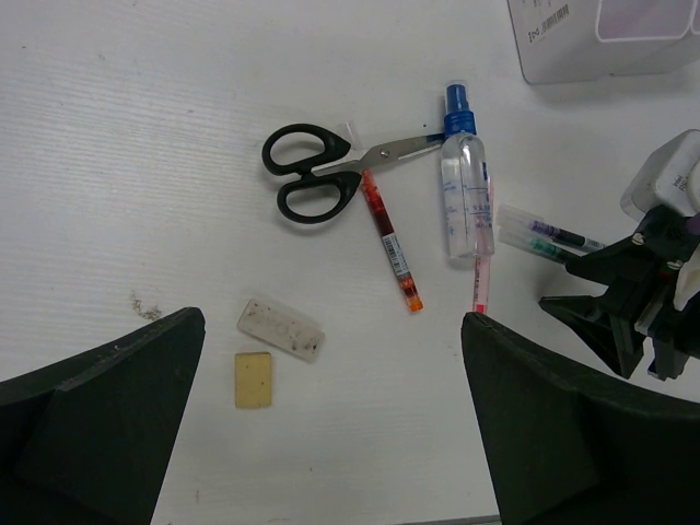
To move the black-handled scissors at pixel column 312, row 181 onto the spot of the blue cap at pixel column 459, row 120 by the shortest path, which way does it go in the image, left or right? Right.
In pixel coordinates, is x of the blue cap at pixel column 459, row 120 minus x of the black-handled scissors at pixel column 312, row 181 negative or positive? Positive.
